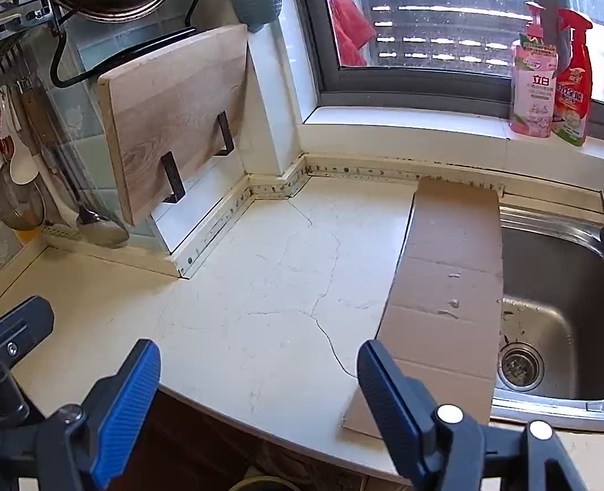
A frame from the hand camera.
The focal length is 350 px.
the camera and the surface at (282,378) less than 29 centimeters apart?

No

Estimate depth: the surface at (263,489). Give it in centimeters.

75.4 centimeters

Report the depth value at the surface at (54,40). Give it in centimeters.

31.2 centimeters

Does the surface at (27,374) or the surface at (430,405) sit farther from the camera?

The surface at (27,374)

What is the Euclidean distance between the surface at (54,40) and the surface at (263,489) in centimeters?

107.0 centimeters

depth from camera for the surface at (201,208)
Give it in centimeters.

61.1 centimeters

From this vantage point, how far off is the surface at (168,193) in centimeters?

49.1 centimeters

